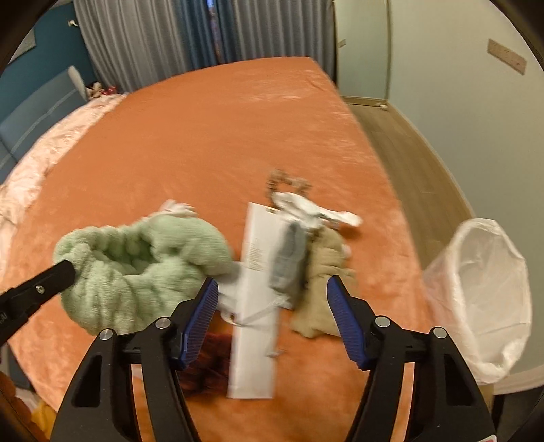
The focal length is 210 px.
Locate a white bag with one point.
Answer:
(483, 289)

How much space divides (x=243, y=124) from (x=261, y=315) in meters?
0.428

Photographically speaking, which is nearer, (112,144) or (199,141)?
(199,141)

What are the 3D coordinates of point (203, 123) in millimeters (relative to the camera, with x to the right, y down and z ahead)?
(-186, -280, 491)

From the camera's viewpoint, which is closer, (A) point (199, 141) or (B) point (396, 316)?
(B) point (396, 316)

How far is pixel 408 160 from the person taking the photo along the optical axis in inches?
42.04

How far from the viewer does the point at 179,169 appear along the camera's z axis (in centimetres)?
38.4

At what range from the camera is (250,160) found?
368 mm

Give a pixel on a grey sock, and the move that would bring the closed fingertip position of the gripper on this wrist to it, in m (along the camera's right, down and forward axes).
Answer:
[289,262], offset (0.012, -0.008, 0.047)

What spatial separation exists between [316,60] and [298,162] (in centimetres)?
164.4

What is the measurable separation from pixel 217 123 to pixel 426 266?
0.917 metres

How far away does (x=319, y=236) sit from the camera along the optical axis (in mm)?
207

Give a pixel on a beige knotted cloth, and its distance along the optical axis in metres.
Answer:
(323, 272), 0.192 metres

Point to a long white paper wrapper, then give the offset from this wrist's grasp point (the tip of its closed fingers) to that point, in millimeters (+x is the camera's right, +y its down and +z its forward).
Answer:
[255,340], offset (-18, 71, 53)

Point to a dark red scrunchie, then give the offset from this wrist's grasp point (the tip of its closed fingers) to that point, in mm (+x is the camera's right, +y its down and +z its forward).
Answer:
(207, 367), offset (-60, 89, 25)

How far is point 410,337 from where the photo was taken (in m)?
0.066

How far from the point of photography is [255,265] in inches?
8.59

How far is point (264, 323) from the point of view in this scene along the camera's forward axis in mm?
193

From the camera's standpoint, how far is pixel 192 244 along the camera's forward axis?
179mm

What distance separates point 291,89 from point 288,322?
0.668 meters

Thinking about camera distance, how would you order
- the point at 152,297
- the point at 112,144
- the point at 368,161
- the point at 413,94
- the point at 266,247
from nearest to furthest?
1. the point at 152,297
2. the point at 266,247
3. the point at 368,161
4. the point at 112,144
5. the point at 413,94

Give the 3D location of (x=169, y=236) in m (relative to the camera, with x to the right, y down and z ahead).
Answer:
(-0.094, 0.007, 0.174)
